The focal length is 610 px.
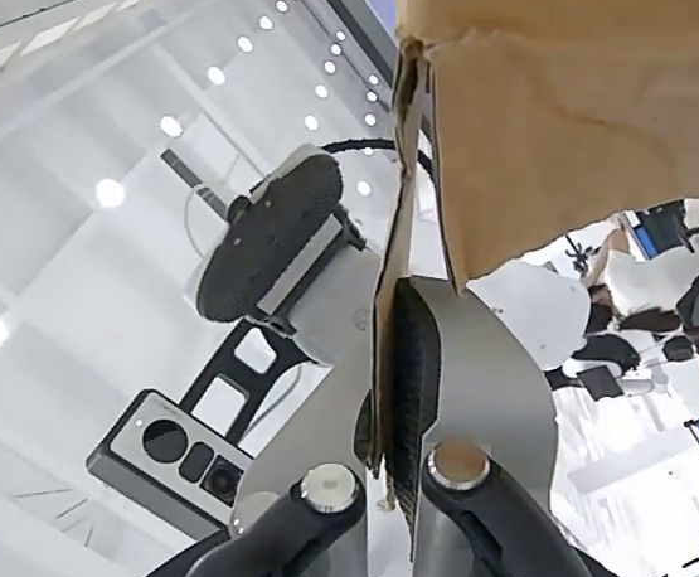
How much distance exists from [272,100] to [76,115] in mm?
1878

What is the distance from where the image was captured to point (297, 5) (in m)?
6.37

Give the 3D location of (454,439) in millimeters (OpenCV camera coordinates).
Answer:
(13, 22, 84)

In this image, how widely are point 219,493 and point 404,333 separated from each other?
16.1cm

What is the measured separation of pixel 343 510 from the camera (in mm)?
80

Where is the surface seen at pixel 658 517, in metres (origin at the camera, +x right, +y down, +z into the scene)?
(1.964, 1.539, 3.754)

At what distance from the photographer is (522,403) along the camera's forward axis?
92 mm

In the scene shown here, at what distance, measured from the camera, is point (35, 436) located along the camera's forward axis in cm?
356.8

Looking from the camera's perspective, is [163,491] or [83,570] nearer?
[163,491]

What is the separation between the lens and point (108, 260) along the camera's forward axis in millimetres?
4344

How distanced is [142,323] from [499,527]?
450.4 cm

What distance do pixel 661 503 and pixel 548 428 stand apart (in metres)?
4.43

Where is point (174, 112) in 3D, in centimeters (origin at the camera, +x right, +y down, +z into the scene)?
(-153.8, -141.7, 526.6)

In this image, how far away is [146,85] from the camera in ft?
16.95

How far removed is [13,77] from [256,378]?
492.9 centimetres

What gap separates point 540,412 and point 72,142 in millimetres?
4985

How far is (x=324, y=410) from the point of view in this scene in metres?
0.10

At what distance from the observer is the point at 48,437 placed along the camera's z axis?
3.62 meters

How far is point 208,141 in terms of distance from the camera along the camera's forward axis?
5407 mm
